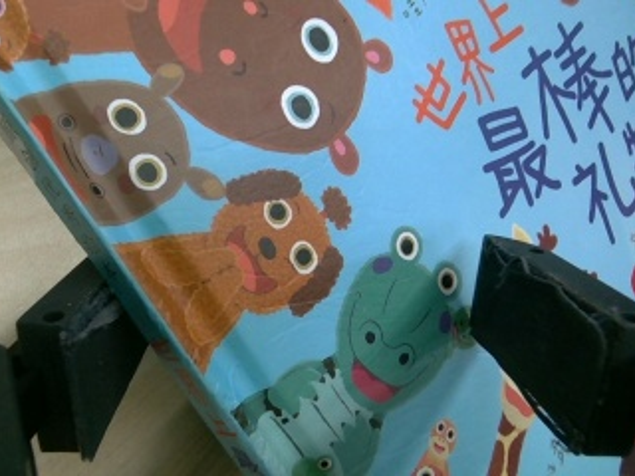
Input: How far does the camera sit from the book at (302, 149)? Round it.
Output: Its depth is about 8 centimeters.
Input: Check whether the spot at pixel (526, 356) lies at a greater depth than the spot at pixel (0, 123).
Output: Yes.
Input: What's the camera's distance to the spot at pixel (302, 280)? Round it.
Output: It's 8 centimeters away.
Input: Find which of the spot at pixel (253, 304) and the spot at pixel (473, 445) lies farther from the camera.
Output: The spot at pixel (473, 445) is the more distant one.
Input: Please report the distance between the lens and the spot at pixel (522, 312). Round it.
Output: I'd estimate 8 centimeters.
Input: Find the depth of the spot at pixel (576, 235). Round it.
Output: Roughly 14 centimeters from the viewpoint.
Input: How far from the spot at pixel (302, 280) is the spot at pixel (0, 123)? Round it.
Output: About 6 centimeters.
